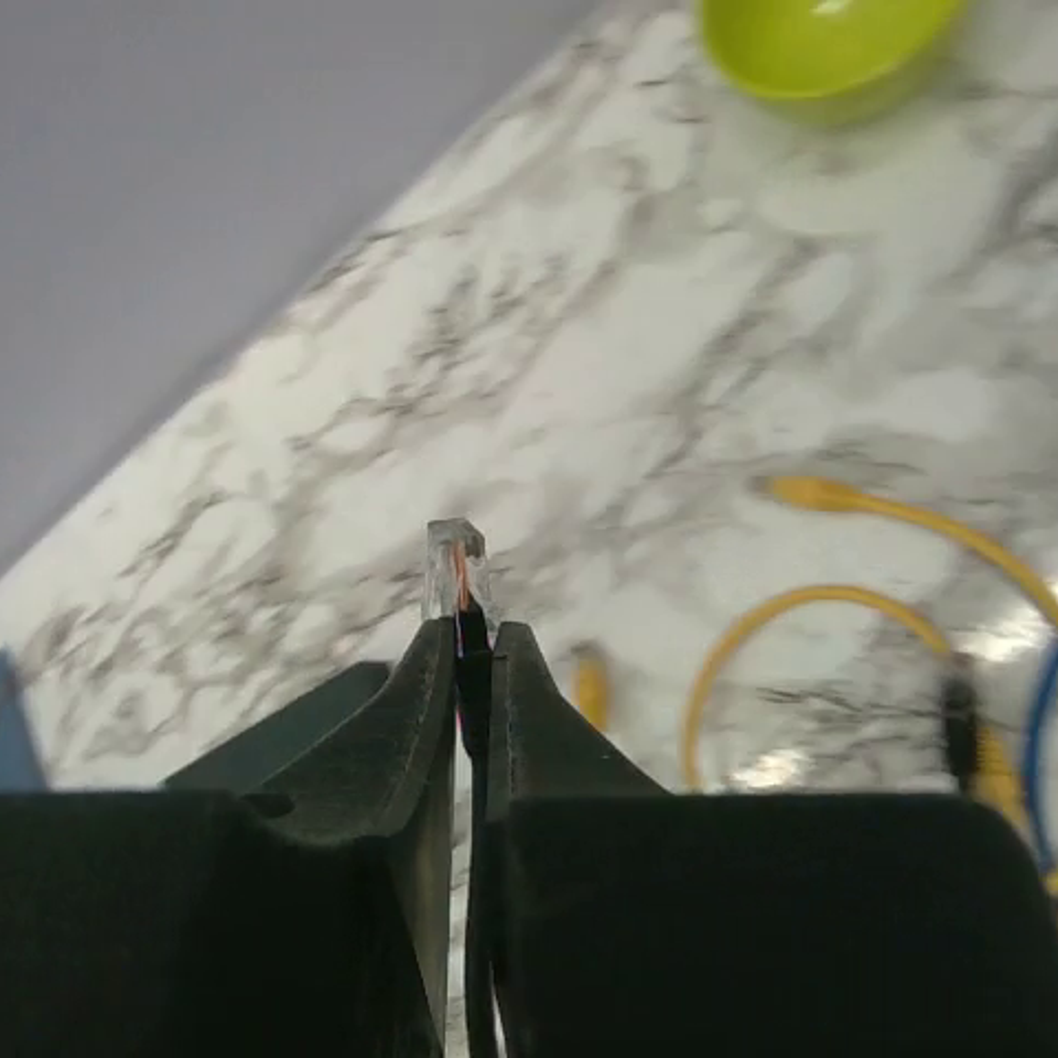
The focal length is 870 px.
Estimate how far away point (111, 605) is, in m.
0.57
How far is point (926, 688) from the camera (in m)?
0.33
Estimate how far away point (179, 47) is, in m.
0.38
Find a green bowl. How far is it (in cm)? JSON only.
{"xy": [818, 34], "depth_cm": 37.8}
